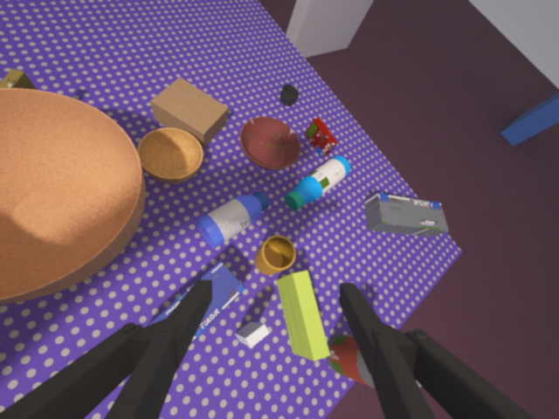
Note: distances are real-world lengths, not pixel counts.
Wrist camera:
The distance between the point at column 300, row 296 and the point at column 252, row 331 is 2.6 inches.
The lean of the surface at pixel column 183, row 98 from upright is 90°.
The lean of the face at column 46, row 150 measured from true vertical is 35°.
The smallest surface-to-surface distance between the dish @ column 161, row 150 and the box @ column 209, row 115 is 0.4 inches.
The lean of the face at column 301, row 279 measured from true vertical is 90°.
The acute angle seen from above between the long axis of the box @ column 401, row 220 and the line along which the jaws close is 1°.
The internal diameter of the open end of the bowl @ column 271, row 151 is 4.0 inches.
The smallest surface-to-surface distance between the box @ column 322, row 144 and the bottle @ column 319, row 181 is 0.6 inches.
